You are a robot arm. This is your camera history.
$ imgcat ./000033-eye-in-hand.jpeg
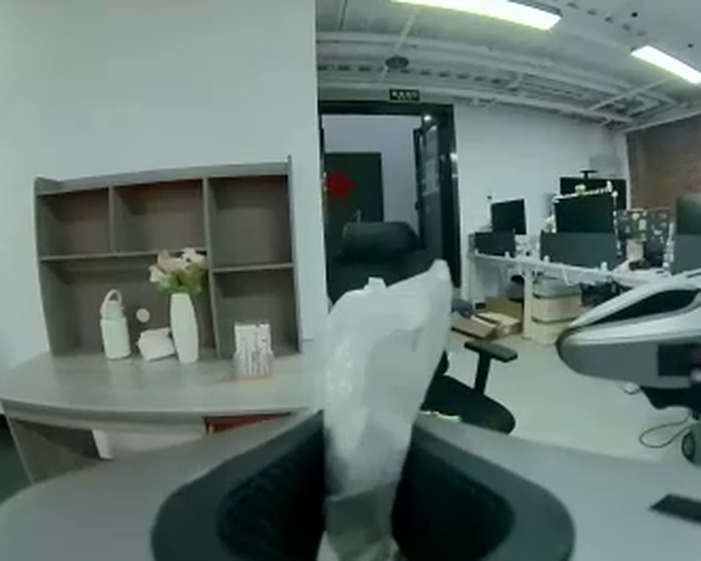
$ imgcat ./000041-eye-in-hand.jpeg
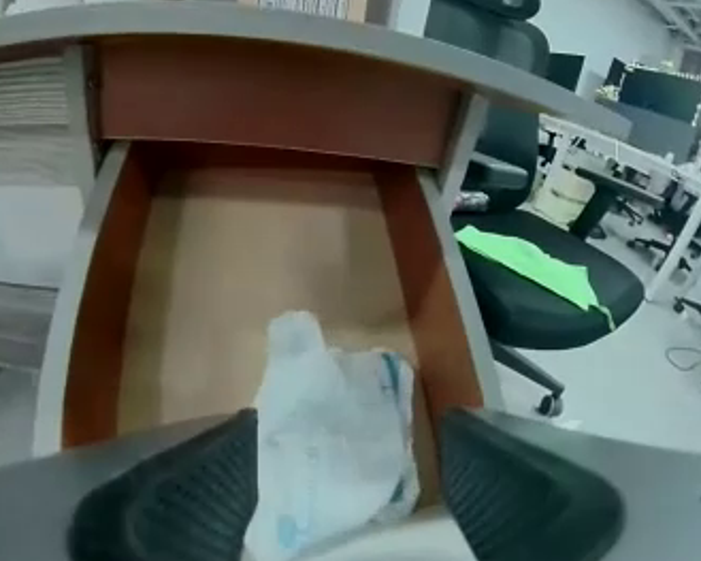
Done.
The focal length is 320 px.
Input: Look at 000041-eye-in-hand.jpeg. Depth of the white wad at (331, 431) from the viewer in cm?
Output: 12.7 cm
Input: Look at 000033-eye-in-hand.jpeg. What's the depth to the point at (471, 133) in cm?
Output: 346.1 cm
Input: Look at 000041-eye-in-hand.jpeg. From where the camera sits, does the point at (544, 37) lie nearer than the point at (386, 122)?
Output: nope
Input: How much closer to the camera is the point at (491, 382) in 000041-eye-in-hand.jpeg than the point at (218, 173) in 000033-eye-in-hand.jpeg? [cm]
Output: 70.9 cm
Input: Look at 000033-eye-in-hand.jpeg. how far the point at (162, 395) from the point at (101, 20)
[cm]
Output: 136.6 cm
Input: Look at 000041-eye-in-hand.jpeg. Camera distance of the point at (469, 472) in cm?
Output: 8.1 cm
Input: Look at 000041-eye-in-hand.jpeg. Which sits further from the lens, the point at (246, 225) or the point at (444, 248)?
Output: the point at (246, 225)
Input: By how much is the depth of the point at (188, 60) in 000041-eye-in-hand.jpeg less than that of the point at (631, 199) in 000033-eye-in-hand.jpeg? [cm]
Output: 354.6 cm
